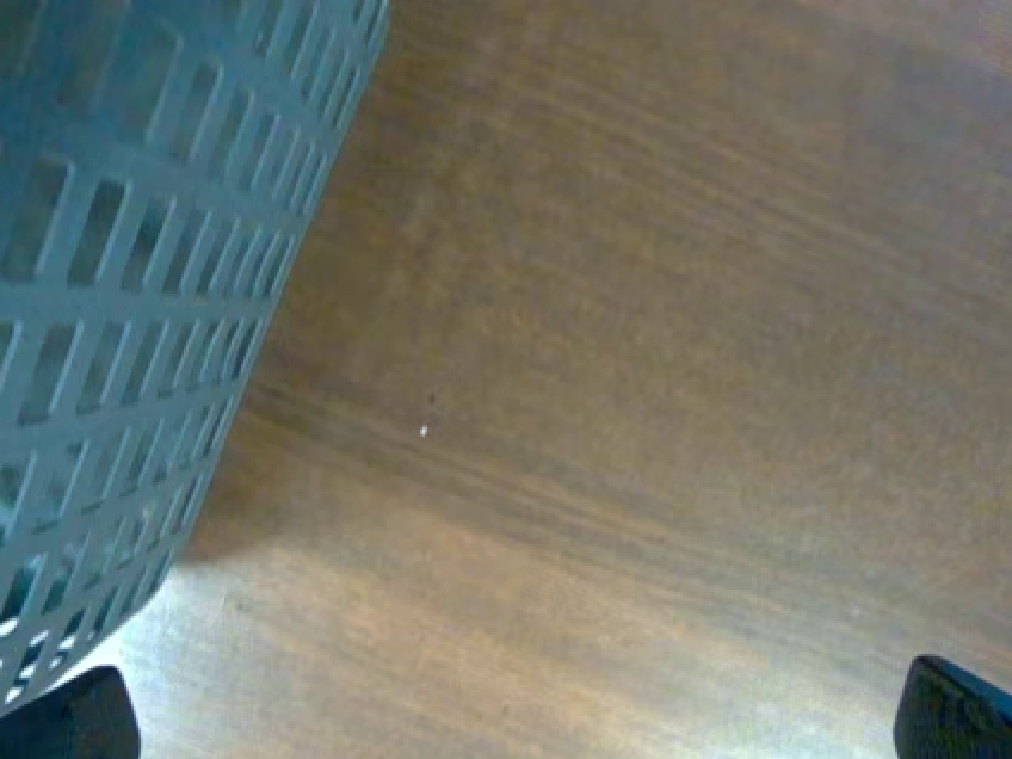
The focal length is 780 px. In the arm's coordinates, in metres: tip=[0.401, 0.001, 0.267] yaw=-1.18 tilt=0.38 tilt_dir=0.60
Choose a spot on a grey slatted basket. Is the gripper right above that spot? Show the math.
Grey slatted basket: pixel (46, 163)
Going straight down, the gripper lands at: (570, 457)
Offset right in the picture: about -0.101 m
Offset up in the picture: about 0.081 m
Picture right, in the arm's axes = (cos(yaw), sin(yaw)) = (cos(-1.18), sin(-1.18)) = (0.381, -0.925)
Picture up, in the arm's axes = (-sin(yaw), cos(yaw)) = (0.925, 0.381)
Move = offset right * picture right + offset up * picture up = -0.101 * (0.381, -0.925) + 0.081 * (0.925, 0.381) = (0.036, 0.124) m
New position = tip + move = (0.401, 0.001) + (0.036, 0.124) = (0.437, 0.125) m
Length of the move = sqrt(0.036^2 + 0.124^2) = 0.129 m
Lined up (within 0.02 m)? 0.129 >= 0.02, so no
